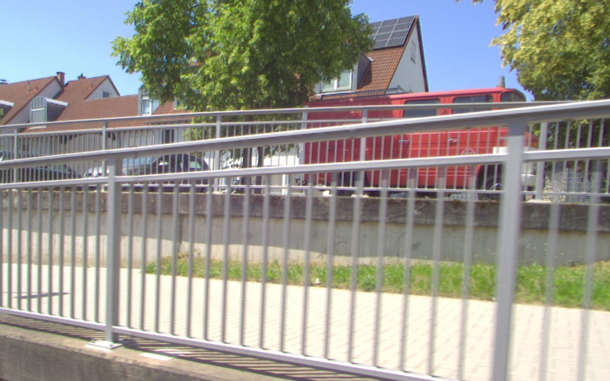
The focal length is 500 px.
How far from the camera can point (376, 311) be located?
4962 mm

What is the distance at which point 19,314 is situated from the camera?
3.66m

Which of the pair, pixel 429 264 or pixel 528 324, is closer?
pixel 528 324

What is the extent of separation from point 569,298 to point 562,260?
3.94 metres

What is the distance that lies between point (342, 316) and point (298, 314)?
425 millimetres

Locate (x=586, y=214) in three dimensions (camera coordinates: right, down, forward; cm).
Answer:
(360, 33, 684)

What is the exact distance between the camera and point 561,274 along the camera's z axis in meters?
2.11

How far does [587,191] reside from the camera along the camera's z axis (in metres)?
6.95

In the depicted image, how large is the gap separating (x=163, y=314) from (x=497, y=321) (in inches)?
122

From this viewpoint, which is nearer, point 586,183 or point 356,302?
point 356,302

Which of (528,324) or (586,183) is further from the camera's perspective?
(586,183)

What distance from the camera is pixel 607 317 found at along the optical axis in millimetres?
4893

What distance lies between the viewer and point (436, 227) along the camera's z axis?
23.8ft

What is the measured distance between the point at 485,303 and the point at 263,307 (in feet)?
7.85

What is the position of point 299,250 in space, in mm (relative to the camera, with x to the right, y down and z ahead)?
(-90, 893, 7668)

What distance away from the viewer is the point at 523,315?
4.97m

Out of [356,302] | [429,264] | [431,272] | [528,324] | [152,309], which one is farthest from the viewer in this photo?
[429,264]

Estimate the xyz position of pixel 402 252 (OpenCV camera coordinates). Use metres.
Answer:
(1.40, 0.88, 7.40)

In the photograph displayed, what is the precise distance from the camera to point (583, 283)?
229 inches

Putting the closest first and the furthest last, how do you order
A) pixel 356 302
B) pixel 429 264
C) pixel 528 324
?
pixel 528 324, pixel 356 302, pixel 429 264

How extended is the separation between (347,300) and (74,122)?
652cm

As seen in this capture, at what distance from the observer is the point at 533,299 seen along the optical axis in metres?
5.50

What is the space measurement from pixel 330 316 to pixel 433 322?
93 cm
